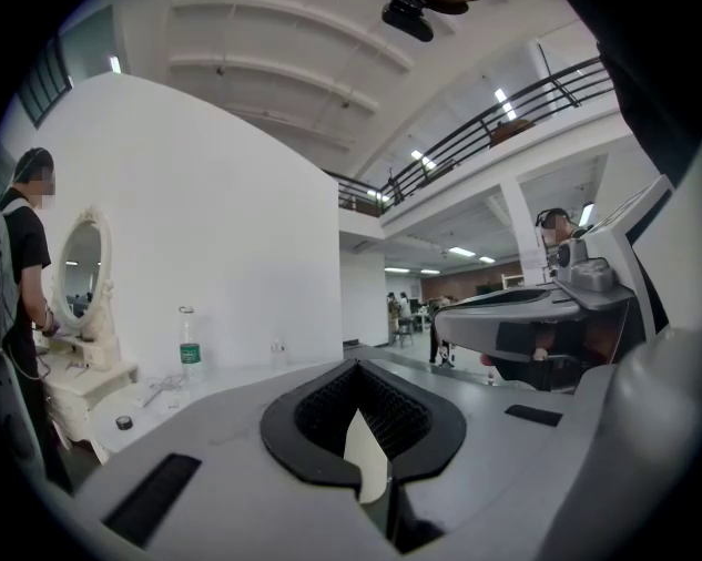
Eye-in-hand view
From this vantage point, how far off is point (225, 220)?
82.9 cm.

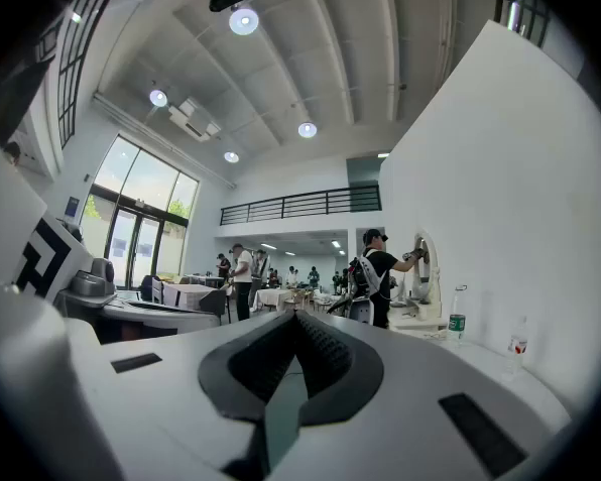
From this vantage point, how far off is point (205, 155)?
449.6 cm.

